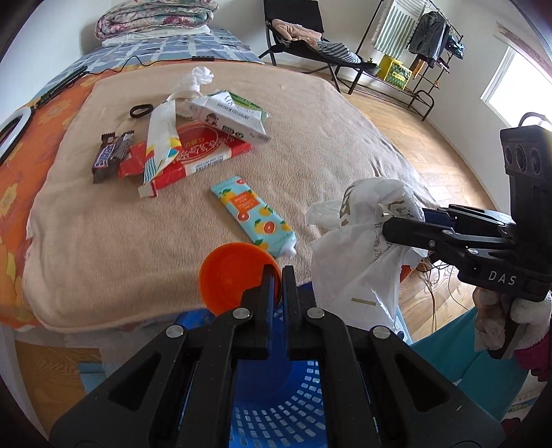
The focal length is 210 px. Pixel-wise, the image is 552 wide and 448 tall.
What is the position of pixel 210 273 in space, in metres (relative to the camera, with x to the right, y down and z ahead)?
(-0.037, 0.031, 0.111)

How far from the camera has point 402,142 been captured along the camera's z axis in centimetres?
129.2

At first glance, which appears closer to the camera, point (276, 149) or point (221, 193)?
point (221, 193)

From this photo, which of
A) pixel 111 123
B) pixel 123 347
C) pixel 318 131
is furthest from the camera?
pixel 318 131

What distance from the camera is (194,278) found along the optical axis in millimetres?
153

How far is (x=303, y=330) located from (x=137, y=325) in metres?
0.146

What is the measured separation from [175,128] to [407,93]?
8.257 ft

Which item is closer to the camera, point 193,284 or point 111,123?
point 193,284

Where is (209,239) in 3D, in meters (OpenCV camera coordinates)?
(-0.059, 0.019, 0.181)

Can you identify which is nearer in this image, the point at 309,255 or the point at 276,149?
the point at 309,255

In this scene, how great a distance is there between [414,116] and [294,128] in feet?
8.572

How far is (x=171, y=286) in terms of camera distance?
0.475 feet

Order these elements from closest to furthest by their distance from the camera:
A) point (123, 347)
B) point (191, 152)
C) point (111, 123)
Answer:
1. point (123, 347)
2. point (191, 152)
3. point (111, 123)

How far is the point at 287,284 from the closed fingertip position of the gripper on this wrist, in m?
0.034

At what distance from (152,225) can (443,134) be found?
323.8 centimetres

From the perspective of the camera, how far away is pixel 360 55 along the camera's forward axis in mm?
1429

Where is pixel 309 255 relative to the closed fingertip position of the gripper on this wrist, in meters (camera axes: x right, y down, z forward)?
(0.032, 0.002, 0.072)

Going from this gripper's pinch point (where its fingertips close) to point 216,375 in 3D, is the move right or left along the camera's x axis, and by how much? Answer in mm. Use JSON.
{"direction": "left", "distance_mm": 17}

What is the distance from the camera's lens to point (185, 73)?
0.352m

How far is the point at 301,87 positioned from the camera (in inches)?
17.92

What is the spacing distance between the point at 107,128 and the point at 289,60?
1888 millimetres

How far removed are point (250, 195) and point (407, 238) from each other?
14.9 cm

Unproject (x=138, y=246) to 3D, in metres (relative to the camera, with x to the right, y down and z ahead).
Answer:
(-0.120, 0.025, 0.156)

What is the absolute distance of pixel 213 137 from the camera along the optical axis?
0.226m

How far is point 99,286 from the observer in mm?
125

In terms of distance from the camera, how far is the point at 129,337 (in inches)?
4.82

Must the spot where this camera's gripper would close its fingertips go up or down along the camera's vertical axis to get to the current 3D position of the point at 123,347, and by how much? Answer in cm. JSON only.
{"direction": "down", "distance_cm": 7.2}
